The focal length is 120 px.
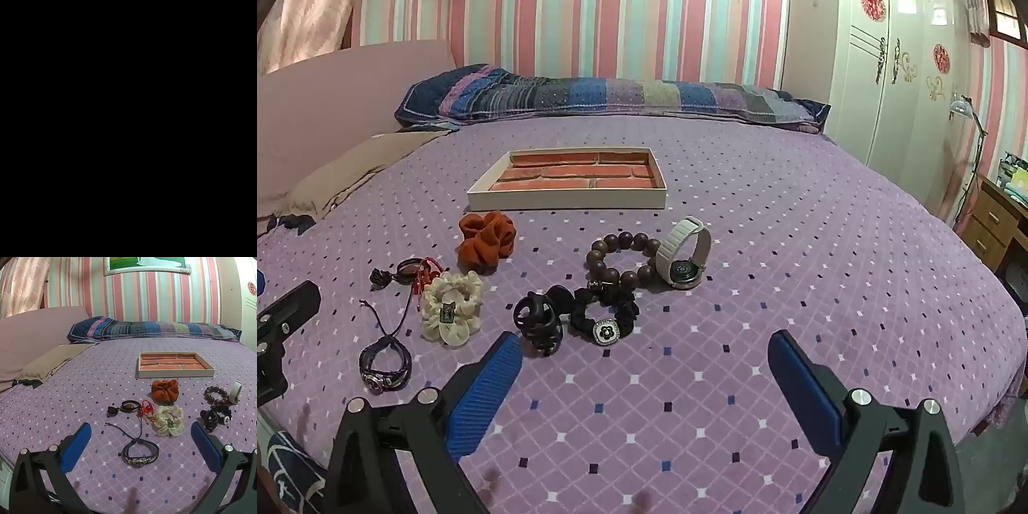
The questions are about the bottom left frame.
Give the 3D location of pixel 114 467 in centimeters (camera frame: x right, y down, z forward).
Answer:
(-3.2, 16.6, 20.6)

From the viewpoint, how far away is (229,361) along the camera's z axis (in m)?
0.57

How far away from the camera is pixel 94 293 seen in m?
1.55

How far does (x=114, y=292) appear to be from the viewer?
4.977 ft

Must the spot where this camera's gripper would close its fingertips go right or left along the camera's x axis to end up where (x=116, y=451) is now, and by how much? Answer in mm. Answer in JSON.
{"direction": "left", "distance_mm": 40}

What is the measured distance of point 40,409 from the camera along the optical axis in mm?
357

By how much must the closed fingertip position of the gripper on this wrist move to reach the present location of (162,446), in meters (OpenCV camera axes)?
(0.058, 0.097, 0.101)

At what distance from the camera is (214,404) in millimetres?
293

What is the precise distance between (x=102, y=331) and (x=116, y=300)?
771 mm

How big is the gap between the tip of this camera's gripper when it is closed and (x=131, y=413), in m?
0.20

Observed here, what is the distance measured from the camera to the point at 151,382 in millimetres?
444

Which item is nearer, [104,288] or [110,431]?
[110,431]

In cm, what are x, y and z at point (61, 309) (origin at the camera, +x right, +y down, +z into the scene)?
(-87.9, -96.2, 116.2)

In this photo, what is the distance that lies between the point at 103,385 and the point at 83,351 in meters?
0.66

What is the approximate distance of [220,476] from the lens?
37 millimetres

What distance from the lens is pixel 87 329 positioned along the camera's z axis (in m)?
1.36

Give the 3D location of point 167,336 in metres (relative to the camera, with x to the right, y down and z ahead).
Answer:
(0.401, -0.527, 1.172)

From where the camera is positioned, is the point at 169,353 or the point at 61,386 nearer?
the point at 61,386

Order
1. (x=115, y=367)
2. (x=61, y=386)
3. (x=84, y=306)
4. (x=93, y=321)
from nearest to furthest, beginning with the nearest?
(x=61, y=386)
(x=115, y=367)
(x=93, y=321)
(x=84, y=306)

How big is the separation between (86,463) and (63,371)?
592 mm

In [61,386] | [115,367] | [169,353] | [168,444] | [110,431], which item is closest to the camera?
[168,444]

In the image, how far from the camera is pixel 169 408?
0.29m

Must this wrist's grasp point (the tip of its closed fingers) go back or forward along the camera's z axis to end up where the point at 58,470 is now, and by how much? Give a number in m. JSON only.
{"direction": "back", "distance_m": 0.081}

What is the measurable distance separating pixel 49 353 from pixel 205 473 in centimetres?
118.7

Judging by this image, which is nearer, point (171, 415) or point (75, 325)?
point (171, 415)

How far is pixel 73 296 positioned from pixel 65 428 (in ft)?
6.69

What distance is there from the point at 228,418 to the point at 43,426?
0.53 metres
